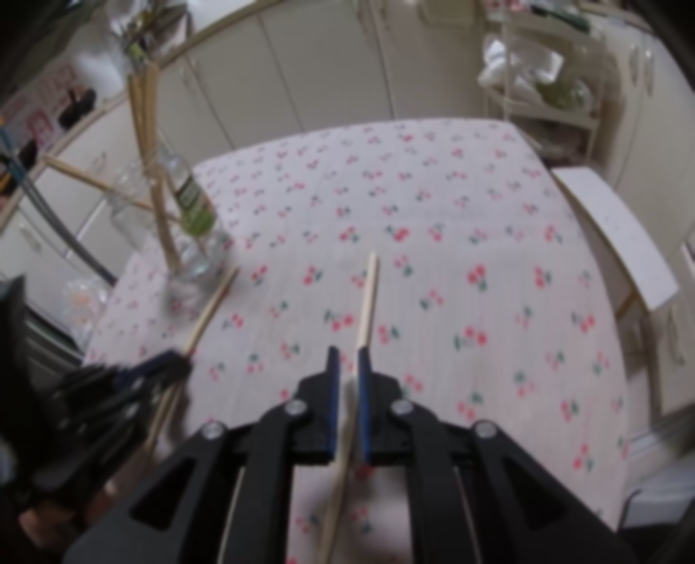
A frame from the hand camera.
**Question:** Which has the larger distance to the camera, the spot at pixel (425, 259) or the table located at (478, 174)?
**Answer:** table located at (478, 174)

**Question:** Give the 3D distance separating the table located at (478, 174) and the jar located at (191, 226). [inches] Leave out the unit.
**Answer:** 9.9

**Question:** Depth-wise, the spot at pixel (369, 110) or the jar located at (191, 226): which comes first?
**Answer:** jar located at (191, 226)

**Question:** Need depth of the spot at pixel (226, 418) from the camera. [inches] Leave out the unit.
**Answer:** 5.6

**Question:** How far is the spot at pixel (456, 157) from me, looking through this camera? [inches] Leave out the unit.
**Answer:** 9.0

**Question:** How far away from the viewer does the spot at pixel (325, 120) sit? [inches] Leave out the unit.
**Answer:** 35.7

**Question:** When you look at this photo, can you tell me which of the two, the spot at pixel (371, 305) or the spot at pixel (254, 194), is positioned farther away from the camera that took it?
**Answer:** spot at pixel (254, 194)

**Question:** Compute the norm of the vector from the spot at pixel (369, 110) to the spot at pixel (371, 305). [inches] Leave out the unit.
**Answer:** 38.2

